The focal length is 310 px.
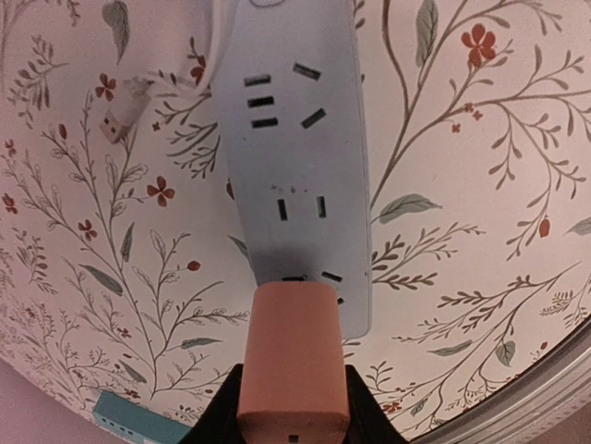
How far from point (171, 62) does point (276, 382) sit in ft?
0.381

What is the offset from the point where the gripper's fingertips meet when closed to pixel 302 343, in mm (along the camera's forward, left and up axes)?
(-19, -2, 21)

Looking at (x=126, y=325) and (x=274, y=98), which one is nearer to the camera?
(x=274, y=98)

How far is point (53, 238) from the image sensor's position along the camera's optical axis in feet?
0.536

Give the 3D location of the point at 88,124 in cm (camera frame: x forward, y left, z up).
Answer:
(12.4, 9.7, 4.4)

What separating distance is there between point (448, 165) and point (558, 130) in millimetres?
56

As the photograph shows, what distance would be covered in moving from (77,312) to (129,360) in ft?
0.189

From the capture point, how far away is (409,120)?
109 mm

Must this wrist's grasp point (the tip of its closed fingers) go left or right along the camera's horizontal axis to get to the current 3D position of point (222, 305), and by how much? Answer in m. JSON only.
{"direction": "left", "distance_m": 0.039}

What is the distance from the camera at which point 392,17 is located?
9.2cm

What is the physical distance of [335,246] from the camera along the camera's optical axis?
0.347ft

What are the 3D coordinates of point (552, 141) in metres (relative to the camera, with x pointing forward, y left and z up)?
(0.101, -0.112, 0.033)

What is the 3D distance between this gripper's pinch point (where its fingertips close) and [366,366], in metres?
0.104

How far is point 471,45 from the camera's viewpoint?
0.091 m

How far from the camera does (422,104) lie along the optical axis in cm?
10.5

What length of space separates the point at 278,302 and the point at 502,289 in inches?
5.04

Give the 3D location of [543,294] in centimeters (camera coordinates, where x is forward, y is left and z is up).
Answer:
(13.8, -14.4, -4.4)

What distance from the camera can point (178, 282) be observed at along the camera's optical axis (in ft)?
0.532

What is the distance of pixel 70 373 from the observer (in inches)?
10.38

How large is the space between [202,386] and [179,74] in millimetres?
216

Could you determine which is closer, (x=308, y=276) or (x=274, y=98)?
(x=274, y=98)

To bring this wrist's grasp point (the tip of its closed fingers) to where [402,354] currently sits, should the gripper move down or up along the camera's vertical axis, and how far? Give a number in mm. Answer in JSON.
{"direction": "down", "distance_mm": 30}

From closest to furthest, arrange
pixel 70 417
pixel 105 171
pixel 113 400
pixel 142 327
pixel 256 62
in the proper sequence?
pixel 256 62, pixel 105 171, pixel 142 327, pixel 113 400, pixel 70 417

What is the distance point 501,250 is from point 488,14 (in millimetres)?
105

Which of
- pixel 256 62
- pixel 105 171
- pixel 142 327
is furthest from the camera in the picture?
pixel 142 327

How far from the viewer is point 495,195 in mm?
117

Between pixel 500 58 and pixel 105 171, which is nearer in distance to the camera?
pixel 500 58
